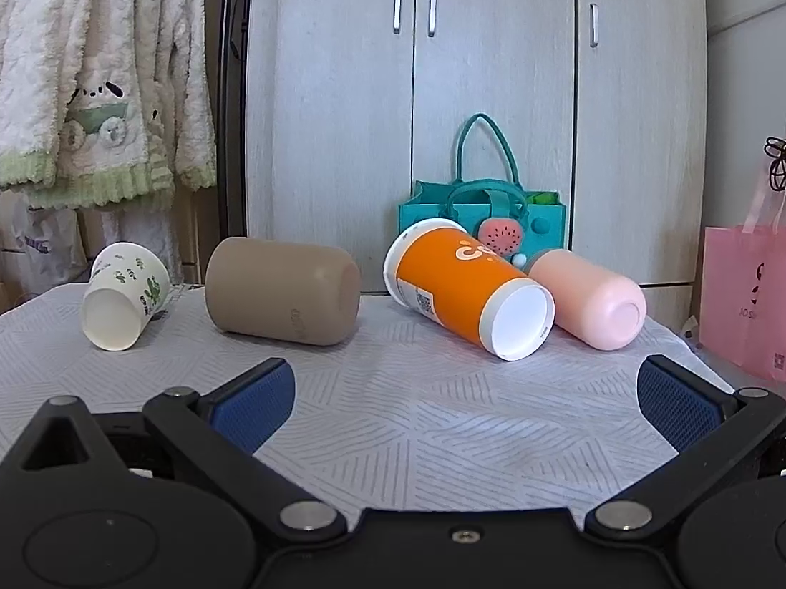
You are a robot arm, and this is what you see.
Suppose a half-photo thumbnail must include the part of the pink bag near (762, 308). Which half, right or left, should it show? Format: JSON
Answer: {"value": "right"}
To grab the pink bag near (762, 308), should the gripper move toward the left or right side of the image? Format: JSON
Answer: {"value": "right"}
